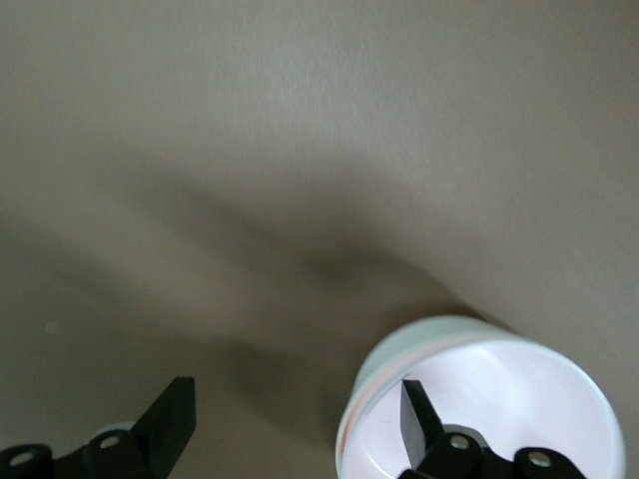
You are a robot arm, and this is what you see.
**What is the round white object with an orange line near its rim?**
A cup or bowl

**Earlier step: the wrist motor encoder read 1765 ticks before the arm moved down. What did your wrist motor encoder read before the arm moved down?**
It read 1765 ticks.

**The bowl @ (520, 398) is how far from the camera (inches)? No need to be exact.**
8

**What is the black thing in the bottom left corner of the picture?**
One of your gripper's fingers

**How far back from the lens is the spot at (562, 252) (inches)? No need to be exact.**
8

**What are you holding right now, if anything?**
You don't appear to be gripping anything; your jaws are apart, with one over or inside the opening of a white container.

